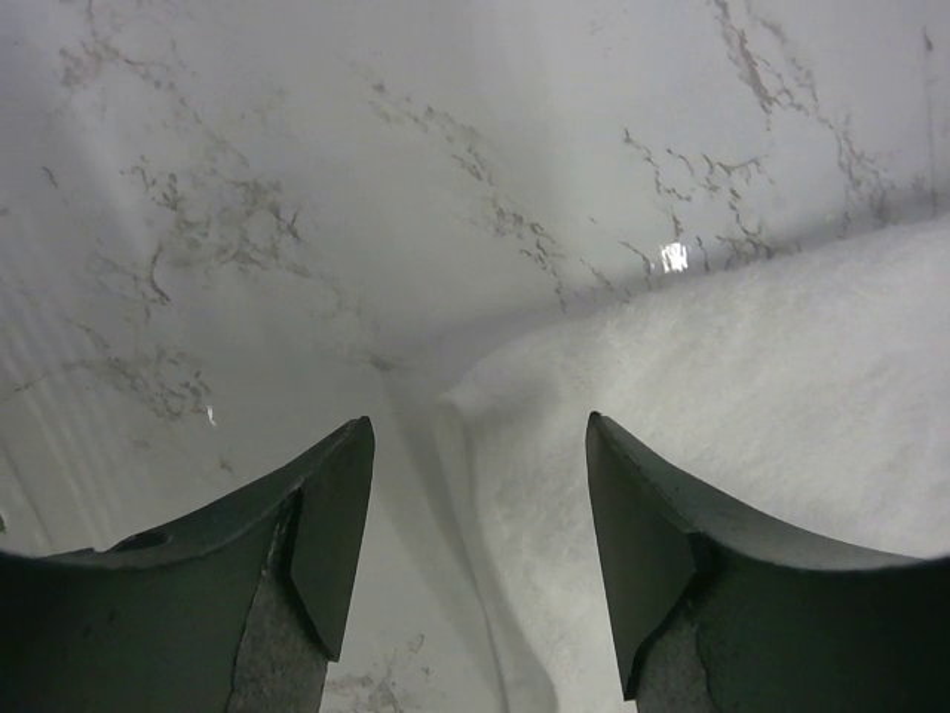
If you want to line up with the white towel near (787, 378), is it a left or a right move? right
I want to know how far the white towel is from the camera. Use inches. 8.4
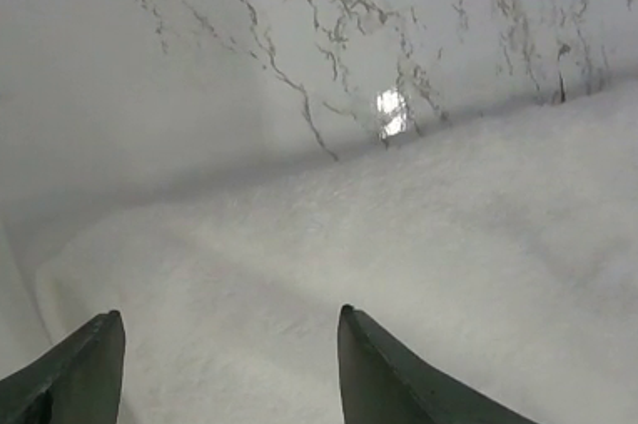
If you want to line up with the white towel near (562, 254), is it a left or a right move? right
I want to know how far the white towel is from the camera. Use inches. 11.4
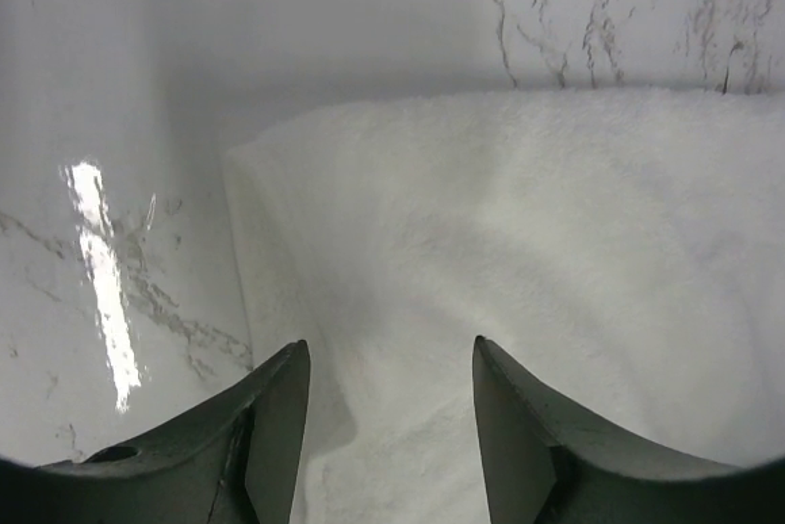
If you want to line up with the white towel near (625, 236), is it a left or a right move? right
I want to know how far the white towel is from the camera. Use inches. 9.8
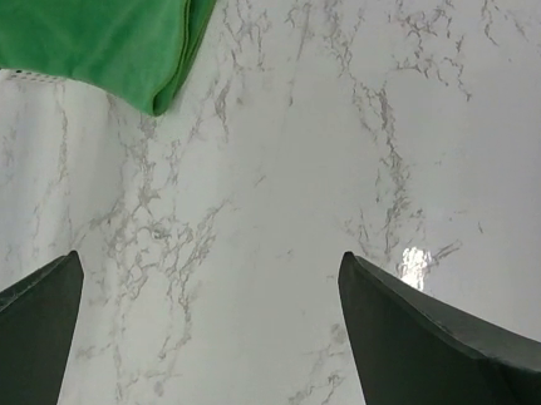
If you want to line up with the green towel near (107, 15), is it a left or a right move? left
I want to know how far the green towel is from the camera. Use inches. 18.9
